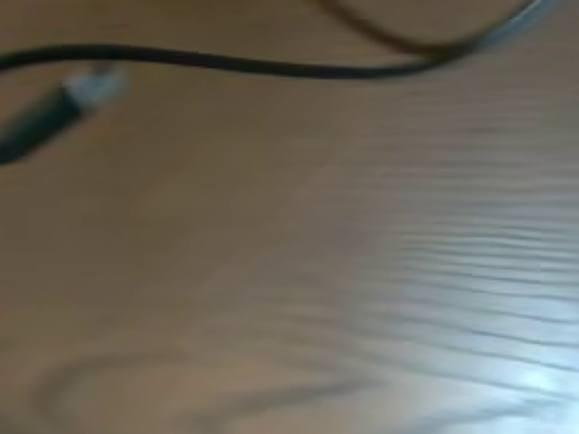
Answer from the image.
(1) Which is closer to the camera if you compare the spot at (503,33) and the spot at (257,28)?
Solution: It's the spot at (503,33).
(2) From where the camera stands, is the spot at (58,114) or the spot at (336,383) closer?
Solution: Closer: the spot at (336,383)
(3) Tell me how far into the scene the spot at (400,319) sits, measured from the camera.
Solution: The spot at (400,319) sits about 10.9 in away.
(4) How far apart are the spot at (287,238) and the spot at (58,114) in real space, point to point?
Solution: roughly 5.3 in
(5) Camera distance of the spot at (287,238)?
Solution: Its depth is about 11.7 in.
